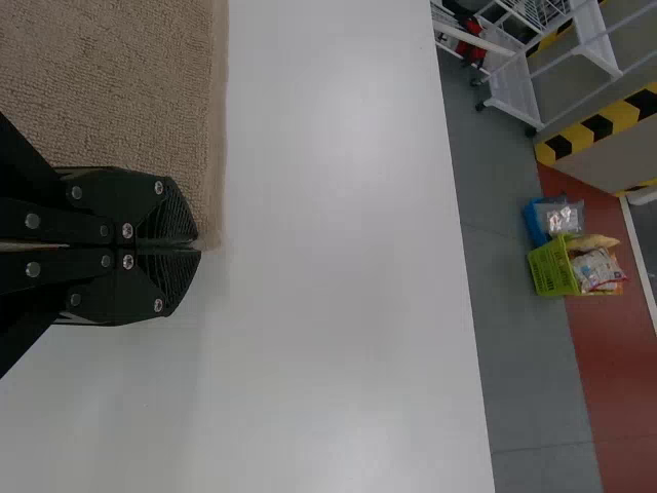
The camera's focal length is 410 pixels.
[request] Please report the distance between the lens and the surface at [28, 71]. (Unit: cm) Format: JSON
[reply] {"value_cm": 19.0}
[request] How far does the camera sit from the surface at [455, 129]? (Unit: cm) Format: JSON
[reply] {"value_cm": 178.6}
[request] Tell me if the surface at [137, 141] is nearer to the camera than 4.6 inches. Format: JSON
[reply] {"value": false}
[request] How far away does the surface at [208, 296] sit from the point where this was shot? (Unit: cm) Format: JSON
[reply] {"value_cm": 20.7}
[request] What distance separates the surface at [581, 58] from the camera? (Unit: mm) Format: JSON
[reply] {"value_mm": 1902}
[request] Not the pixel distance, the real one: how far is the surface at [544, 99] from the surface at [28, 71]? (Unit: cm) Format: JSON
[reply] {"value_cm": 235.1}
